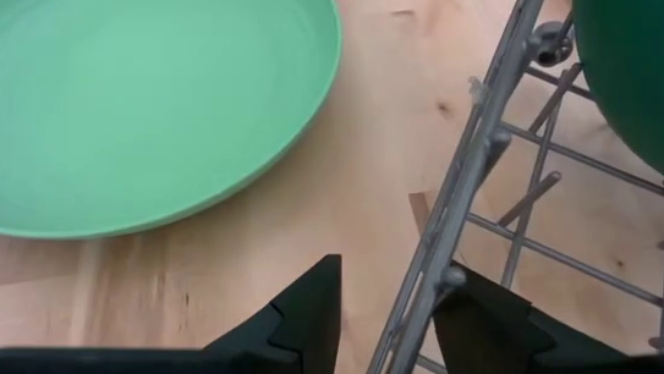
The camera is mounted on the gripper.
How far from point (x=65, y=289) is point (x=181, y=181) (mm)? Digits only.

78

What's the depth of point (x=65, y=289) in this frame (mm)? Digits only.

201

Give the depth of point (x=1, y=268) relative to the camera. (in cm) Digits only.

20.7

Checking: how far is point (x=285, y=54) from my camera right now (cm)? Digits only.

27.1

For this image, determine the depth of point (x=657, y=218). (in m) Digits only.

0.212

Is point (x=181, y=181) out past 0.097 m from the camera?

Yes.

